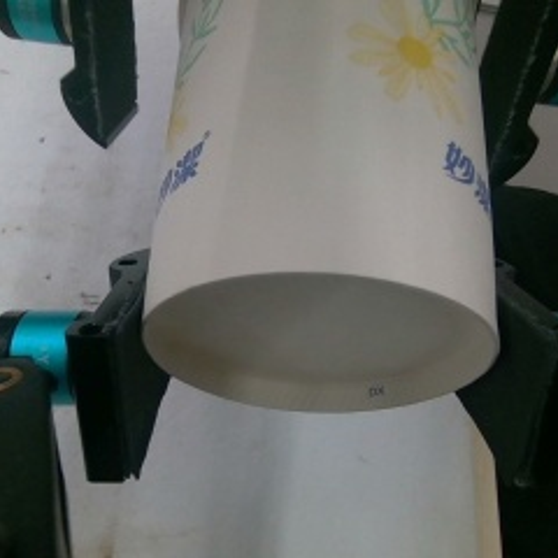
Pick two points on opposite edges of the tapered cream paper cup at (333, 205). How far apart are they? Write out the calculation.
Actual size: about 4.8 cm
Edge pixels: (161, 205), (489, 205)
Size in the image = 489 - 161 = 328 px
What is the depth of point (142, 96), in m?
0.250
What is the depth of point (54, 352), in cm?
7.6
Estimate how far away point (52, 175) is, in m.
0.233
